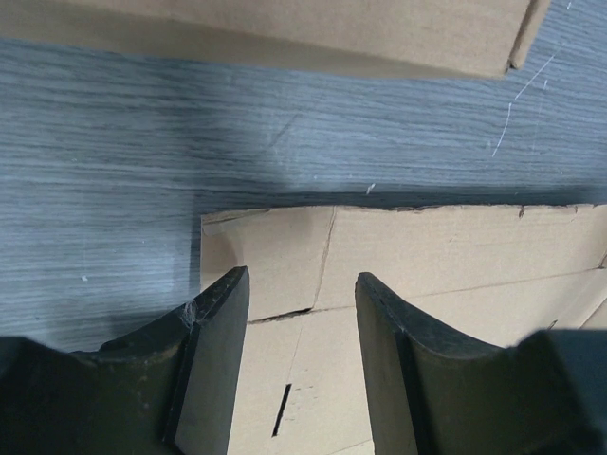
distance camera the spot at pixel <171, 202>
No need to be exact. 15cm
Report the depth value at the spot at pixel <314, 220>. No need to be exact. 17cm
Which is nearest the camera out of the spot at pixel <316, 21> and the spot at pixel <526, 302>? The spot at pixel <316, 21>
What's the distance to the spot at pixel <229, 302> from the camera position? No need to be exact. 11cm
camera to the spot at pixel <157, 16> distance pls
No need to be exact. 6cm
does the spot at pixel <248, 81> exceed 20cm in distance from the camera No
